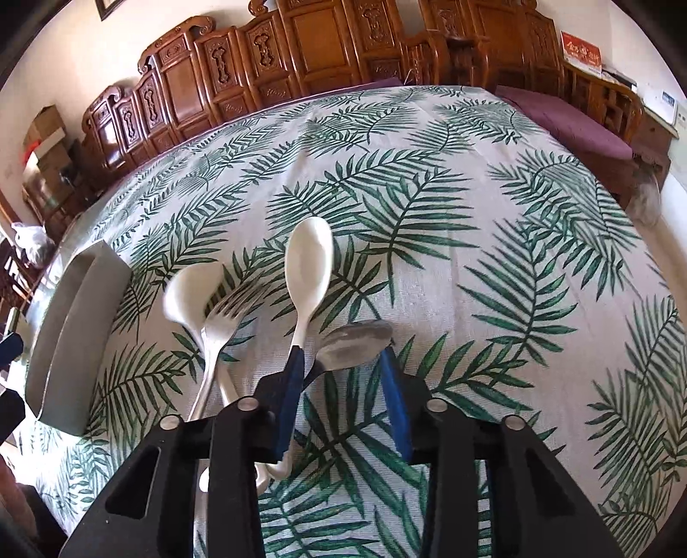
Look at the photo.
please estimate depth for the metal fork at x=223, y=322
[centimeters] Approx. 15.0 centimeters.
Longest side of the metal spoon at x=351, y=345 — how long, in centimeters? Approx. 4.4 centimeters.
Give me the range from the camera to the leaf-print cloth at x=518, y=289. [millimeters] Approx. 133 millimeters.
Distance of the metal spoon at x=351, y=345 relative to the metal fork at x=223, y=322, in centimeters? Approx. 8.1 centimeters.
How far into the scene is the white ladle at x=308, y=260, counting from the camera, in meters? Approx. 0.161 meters.
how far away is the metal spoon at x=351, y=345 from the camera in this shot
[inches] Approx. 5.2 inches.
